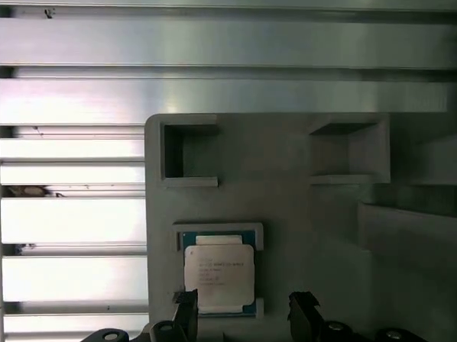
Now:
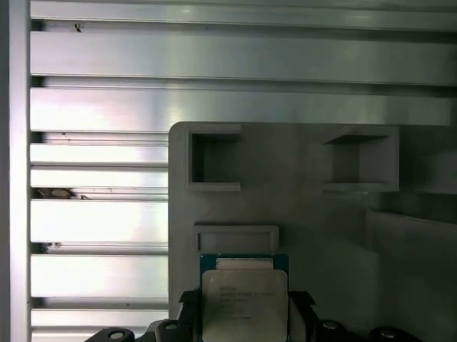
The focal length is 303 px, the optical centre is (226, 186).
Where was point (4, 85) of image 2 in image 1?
out of view
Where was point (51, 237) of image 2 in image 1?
[24, 237]
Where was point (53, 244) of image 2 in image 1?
[27, 245]
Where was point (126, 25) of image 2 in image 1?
[99, 11]
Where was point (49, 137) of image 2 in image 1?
[20, 131]
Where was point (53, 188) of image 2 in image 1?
[25, 186]
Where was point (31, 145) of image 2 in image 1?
[0, 140]
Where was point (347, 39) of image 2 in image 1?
[335, 22]
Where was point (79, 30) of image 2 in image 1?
[49, 17]
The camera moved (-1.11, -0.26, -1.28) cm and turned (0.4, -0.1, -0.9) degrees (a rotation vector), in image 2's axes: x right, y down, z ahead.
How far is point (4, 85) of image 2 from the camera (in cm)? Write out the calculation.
In image 1: out of view, so can't triangulate
Depth by eye ≈ 21.2 cm
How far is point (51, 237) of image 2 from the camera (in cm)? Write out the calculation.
In image 1: (24, 237)
Lens distortion: small
Corrected for the turn = (24, 237) rotated by (-0.4, 0.1, 0.9) degrees = (24, 236)
Parallax in x = 24 - 51 = -27 px
Pixels from centre = 24 - 226 = -202 px
Depth = (focal length · move right - pixels from centre · move ahead) / parallax = (303 · (-1.11) - (-202) · (-1.28)) / (-27) = (-336.33 - 258.56) / (-27) = -594.89 / (-27) = 22.0 cm
